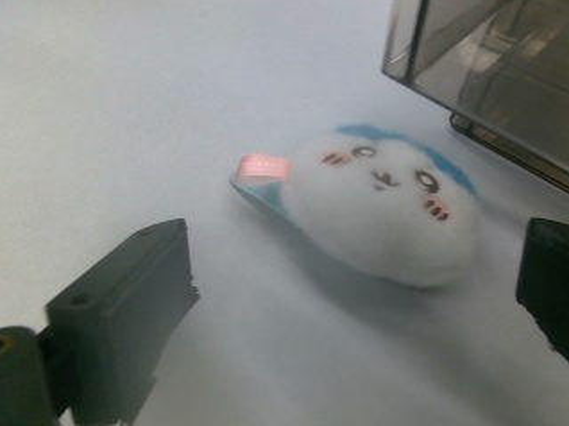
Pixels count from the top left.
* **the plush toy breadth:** 6 cm
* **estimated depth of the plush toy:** 11 cm
